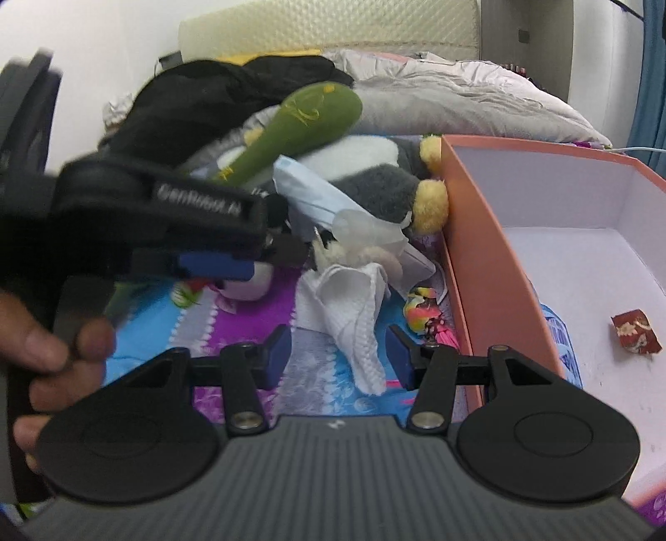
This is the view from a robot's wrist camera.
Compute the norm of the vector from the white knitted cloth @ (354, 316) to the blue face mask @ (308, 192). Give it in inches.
4 inches.

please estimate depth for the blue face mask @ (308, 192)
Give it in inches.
10 inches.

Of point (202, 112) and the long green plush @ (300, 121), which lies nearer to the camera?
The long green plush @ (300, 121).

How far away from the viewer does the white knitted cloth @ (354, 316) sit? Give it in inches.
8 inches.

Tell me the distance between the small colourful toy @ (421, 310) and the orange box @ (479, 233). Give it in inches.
3 inches.

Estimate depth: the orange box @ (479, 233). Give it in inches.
8 inches.

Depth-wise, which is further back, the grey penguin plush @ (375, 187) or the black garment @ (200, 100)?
The black garment.

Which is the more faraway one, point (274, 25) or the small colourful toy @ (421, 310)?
Point (274, 25).

